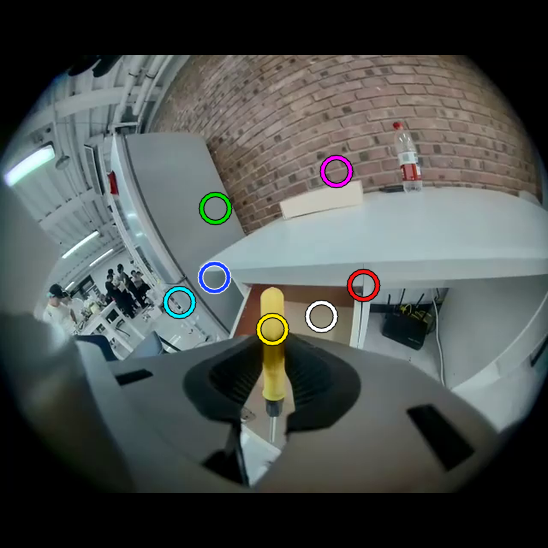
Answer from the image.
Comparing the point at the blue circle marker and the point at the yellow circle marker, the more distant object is the point at the blue circle marker.
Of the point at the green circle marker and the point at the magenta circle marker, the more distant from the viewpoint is the point at the green circle marker.
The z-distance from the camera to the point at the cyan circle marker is 76.3 centimeters.
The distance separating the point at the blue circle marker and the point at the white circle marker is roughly 58.2 centimeters.
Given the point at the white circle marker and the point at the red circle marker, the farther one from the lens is the point at the white circle marker.
